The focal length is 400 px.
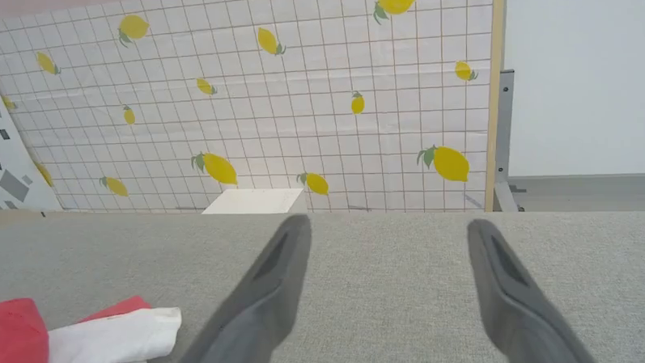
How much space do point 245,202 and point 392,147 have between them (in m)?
0.390

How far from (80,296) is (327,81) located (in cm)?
64.4

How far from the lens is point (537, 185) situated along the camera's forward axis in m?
1.046

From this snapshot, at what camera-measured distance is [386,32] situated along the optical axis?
0.810 m

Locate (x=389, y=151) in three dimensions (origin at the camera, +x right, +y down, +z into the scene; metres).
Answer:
(0.160, -0.070, 0.927)

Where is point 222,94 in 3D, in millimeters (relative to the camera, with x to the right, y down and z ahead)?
(-230, -204, 977)

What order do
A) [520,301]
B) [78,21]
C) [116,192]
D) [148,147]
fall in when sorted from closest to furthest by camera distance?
1. [520,301]
2. [78,21]
3. [148,147]
4. [116,192]

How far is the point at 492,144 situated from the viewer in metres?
0.851

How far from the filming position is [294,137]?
97.8 centimetres

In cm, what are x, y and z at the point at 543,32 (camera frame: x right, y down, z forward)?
(51.9, -35.2, 88.1)

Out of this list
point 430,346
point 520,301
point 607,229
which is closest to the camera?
point 520,301

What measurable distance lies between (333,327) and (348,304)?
2.6cm

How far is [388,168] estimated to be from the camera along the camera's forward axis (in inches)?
37.33

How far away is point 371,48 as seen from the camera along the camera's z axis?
0.834 m

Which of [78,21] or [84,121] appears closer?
[78,21]

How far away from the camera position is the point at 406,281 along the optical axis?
0.329 m

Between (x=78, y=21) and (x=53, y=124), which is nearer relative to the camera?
(x=78, y=21)

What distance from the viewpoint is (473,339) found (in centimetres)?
26.0

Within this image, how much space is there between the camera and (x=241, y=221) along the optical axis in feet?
1.591

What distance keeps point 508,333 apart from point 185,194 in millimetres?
1156

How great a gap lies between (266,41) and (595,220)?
73.4cm

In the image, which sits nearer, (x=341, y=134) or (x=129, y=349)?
(x=129, y=349)

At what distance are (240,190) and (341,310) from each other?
81.6 cm
